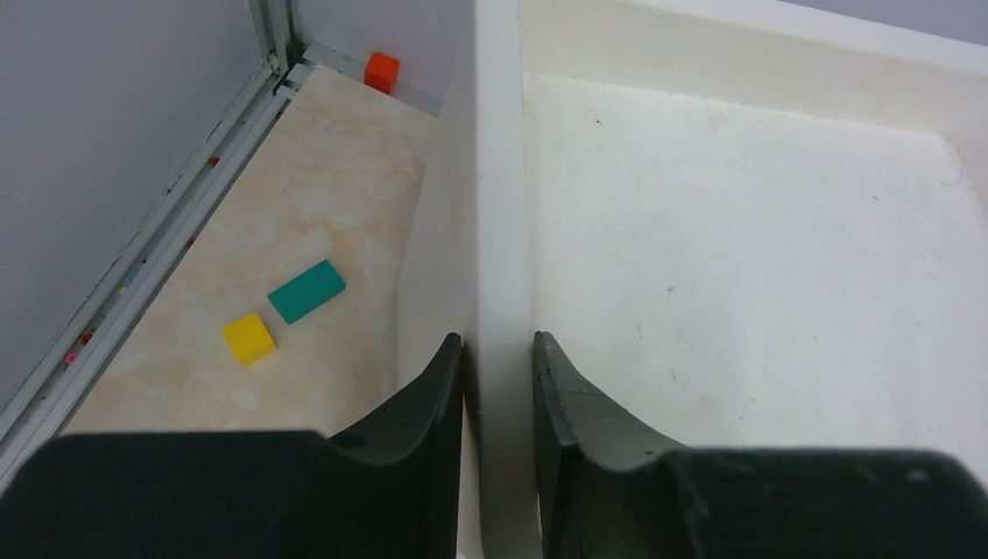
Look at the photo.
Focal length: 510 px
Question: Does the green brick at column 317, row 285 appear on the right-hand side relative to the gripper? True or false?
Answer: False.

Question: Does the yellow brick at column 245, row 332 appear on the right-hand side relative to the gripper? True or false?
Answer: False.

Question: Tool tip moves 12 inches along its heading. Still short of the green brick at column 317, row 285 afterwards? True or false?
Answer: False.

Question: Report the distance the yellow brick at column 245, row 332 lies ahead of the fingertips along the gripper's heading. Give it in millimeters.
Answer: 109

